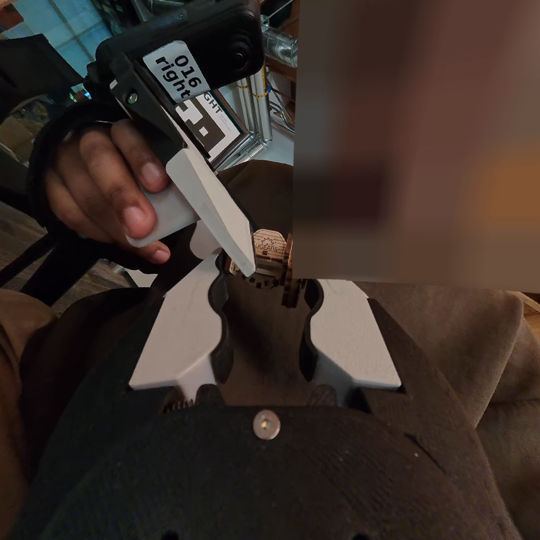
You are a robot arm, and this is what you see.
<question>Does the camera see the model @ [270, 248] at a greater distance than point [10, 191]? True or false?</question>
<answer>false</answer>
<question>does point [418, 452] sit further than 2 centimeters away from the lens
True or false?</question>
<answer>true</answer>
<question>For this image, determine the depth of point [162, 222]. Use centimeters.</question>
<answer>roughly 12 centimeters</answer>
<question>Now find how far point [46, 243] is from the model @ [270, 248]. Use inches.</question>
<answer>roughly 25 inches</answer>
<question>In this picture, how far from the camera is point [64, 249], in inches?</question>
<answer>roughly 12 inches</answer>
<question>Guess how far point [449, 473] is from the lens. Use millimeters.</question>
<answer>roughly 46 millimeters</answer>
